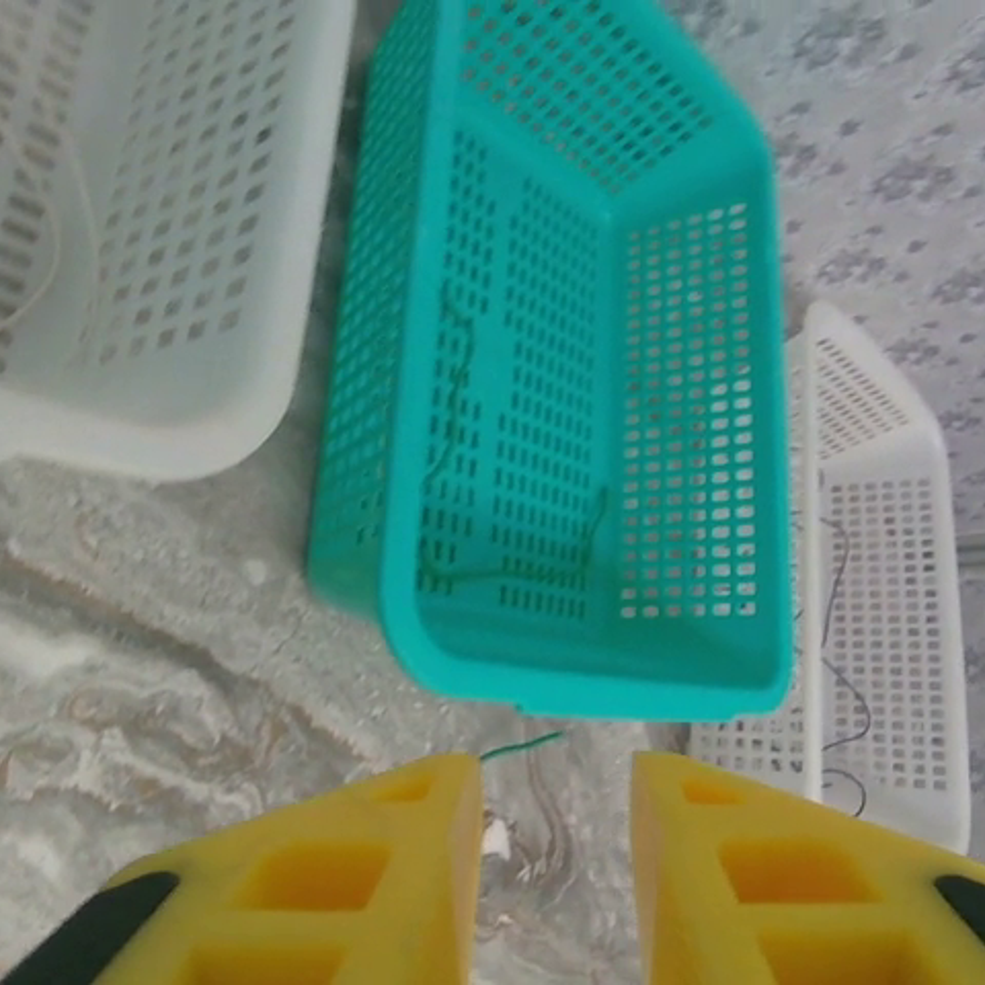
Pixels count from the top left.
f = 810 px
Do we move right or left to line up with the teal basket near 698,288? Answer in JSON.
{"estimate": "right"}
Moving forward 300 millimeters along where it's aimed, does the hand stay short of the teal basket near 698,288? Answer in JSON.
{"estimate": true}
